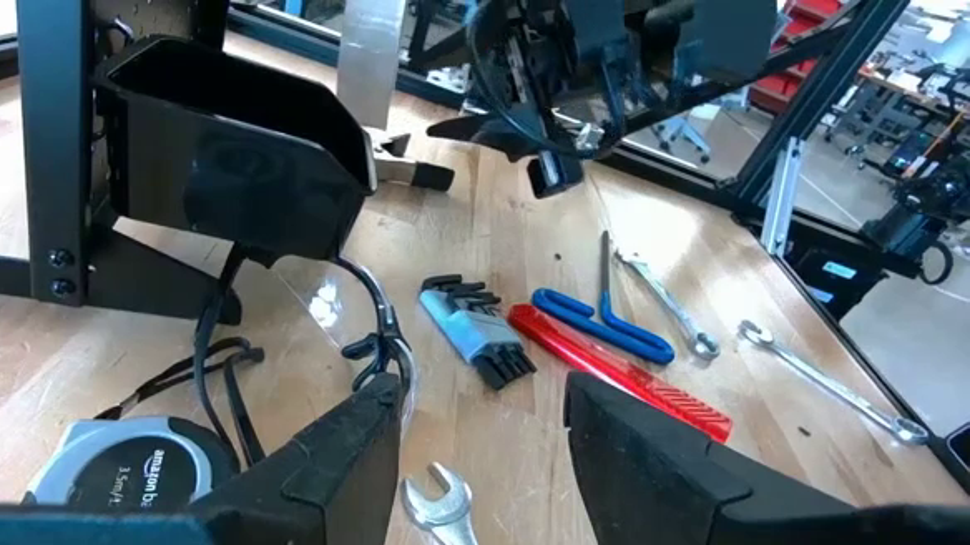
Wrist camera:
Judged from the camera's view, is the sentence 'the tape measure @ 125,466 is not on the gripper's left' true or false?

false

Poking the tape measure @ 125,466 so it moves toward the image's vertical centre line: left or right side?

left

